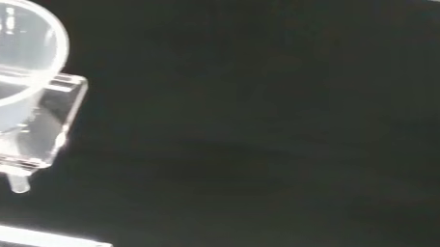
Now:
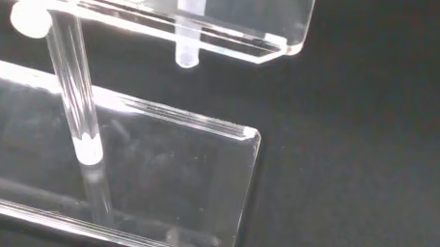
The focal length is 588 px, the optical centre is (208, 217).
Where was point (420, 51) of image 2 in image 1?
[238, 180]
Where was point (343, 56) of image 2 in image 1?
[179, 187]
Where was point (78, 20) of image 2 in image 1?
out of view
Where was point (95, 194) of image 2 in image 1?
out of view
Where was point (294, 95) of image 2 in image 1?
[142, 217]
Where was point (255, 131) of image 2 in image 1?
[110, 245]
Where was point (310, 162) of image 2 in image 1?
out of view
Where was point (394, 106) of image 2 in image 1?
[218, 219]
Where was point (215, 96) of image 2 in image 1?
[80, 222]
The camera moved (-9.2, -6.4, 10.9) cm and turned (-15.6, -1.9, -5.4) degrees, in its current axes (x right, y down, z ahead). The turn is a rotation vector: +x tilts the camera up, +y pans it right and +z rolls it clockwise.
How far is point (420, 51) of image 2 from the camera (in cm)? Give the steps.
Match in image 1: (238, 180)
Lens distortion: small
Without the rotation = (238, 180) rotated by (15.6, 1.9, 5.4) degrees = (271, 16)
Disparity in x = 271 - 420 = -149 px
Pixels from centre = 271 - 208 = 63 px
Depth = (focal length × move right - pixels from centre × move ahead) / disparity = (588 × (-9.2) - 63 × 10.9) / (-149) = (-5409.6 - 686.7) / (-149) = -6096.3 / (-149) = 40.9 cm
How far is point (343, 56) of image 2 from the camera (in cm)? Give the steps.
Match in image 1: (179, 187)
Lens distortion: small
Without the rotation = (179, 187) rotated by (15.6, 1.9, 5.4) degrees = (209, 19)
Disparity in x = 209 - 343 = -134 px
Pixels from centre = 209 - 208 = 1 px
Depth = (focal length × move right - pixels from centre × move ahead) / disparity = (588 × (-9.2) - 1 × 10.9) / (-134) = (-5409.6 - 10.9) / (-134) = -5420.5 / (-134) = 40.5 cm
